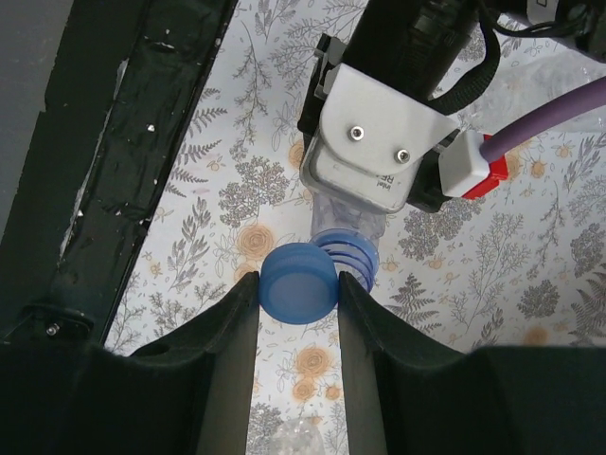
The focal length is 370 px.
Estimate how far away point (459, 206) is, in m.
0.438
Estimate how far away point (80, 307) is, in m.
0.398
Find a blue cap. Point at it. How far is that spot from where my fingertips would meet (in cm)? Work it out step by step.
Where the fingertips would meet: at (299, 279), depth: about 14.9 cm
Blue cap: at (299, 280), depth: about 13.4 cm
Ahead = object depth - fingertip depth = 13.4 - 14.9 = -1.5 cm
Right of the fingertips: about 0.0 cm
Down from the fingertips: about -0.2 cm
Straight-line distance = sqrt(ahead^2 + right^2 + down^2) = sqrt((-1.5)^2 + 0.0^2 + (-0.2)^2) = 1.5 cm
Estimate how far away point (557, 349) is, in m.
0.034
